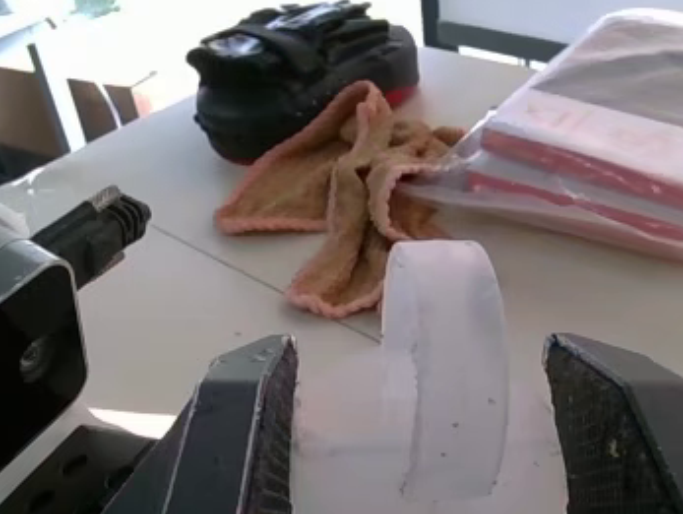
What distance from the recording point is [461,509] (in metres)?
0.098

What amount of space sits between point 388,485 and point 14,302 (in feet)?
0.236

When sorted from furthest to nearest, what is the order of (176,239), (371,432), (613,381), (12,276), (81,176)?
(81,176) > (176,239) > (12,276) > (371,432) > (613,381)

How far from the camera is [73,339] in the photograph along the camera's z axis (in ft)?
0.486

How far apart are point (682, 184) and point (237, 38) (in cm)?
40.6

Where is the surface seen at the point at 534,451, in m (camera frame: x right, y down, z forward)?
(0.027, 0.027, 0.107)

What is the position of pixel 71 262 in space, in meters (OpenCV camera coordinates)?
(-0.054, 0.001, 0.157)

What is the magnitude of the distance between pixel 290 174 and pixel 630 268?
0.282 m

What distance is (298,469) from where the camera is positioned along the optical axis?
4.06 inches

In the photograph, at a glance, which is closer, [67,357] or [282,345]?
[282,345]

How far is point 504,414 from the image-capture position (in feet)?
0.309

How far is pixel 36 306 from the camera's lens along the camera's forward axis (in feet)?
0.443

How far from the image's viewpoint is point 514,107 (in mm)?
544

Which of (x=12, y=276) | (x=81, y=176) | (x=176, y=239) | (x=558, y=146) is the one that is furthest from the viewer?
(x=81, y=176)

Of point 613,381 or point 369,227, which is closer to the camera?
point 613,381

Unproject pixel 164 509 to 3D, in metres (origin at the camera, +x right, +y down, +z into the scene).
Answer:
(-0.014, 0.021, 0.062)

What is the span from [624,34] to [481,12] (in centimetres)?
49.6

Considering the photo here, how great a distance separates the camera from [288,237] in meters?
0.581

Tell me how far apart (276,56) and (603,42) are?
0.263 metres

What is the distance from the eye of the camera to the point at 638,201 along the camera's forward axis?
476 mm

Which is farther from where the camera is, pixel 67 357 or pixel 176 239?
pixel 176 239

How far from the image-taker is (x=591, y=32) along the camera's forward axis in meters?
0.658

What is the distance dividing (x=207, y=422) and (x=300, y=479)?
0.037m
